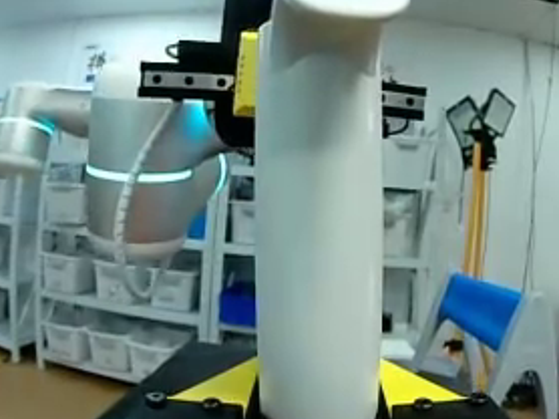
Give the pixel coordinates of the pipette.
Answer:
(316, 283)

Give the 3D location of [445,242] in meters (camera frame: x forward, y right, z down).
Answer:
(2.614, 1.076, 0.218)

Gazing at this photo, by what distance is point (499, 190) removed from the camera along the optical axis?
102.26 inches

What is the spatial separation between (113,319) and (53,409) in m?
0.868

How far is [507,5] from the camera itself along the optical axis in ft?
7.513

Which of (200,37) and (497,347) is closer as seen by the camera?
(497,347)

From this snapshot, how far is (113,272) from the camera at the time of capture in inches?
91.37

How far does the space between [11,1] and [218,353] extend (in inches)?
134.46

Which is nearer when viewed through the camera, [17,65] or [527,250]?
[527,250]

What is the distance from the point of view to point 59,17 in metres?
3.040

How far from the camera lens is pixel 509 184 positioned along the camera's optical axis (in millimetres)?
2592

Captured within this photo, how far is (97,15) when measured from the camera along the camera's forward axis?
3.036 meters

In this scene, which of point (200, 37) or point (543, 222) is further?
point (200, 37)

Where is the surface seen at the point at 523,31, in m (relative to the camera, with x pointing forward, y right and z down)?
(2.562, 1.777, -1.329)

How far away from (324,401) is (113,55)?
342.1cm

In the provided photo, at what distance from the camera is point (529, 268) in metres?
2.521

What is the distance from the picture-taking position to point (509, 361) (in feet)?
1.145

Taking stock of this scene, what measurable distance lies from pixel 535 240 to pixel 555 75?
1.292 metres
